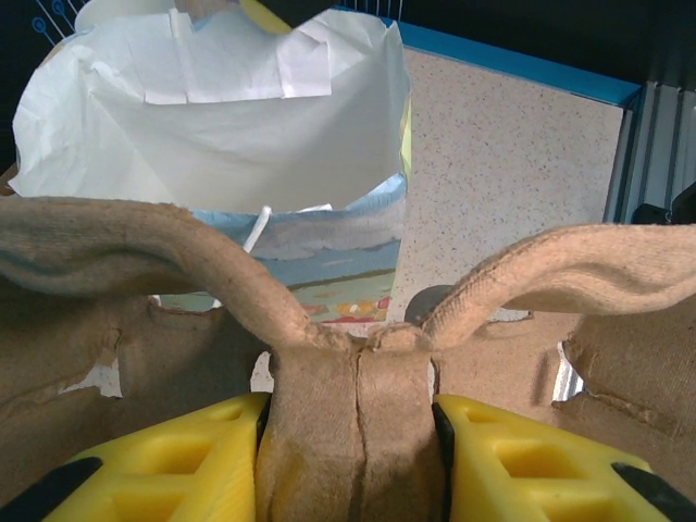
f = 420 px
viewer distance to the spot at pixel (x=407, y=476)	69 millimetres.
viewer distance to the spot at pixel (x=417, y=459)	69 millimetres.
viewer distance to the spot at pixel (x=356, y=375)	72 millimetres.
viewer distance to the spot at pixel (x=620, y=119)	556 millimetres.
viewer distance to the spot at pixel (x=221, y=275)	69 millimetres.
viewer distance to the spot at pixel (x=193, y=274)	70 millimetres.
